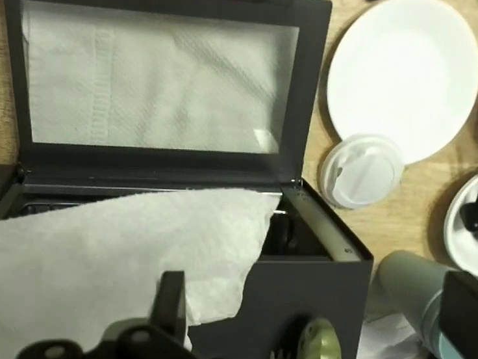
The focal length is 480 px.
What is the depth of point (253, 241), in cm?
31.8
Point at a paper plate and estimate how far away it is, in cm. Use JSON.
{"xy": [404, 71], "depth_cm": 51.2}
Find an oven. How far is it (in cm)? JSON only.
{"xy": [306, 287], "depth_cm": 34.5}
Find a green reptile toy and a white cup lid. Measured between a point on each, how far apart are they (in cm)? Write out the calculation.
Green reptile toy: at (319, 354), depth ≈ 32.2 cm
White cup lid: at (364, 173), depth ≈ 51.4 cm
Difference across the image ≈ 17.0 cm
Depth difference = 51.4 - 32.2 = 19.2 cm
Total distance = √(difference across the image² + depth difference²) = √(17.0² + 19.2²) = 25.6 cm
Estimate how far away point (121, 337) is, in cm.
11.4
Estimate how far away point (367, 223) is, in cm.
56.9
